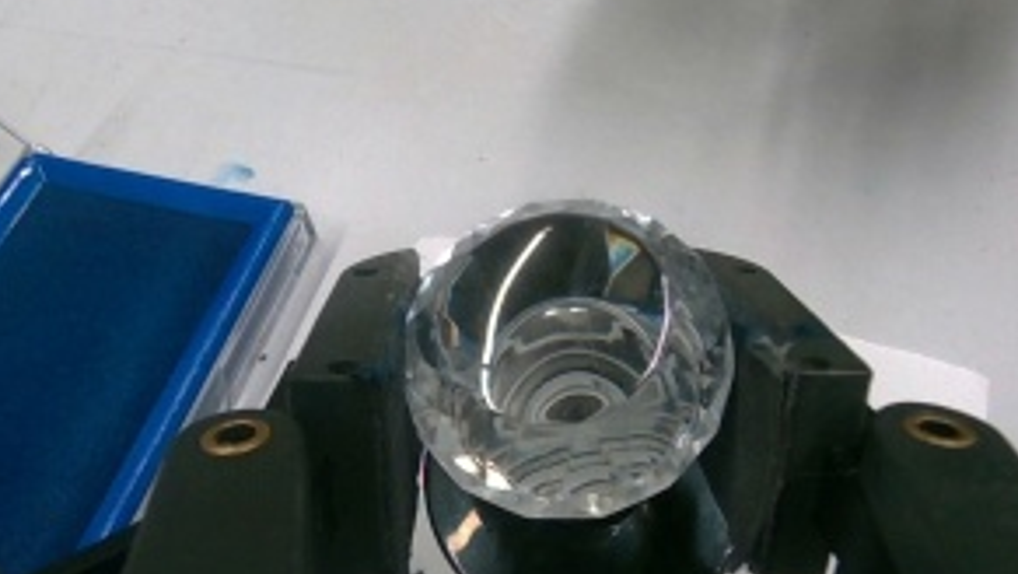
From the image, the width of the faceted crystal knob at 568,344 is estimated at 3.9 cm.
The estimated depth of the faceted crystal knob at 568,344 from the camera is 9.6 cm.
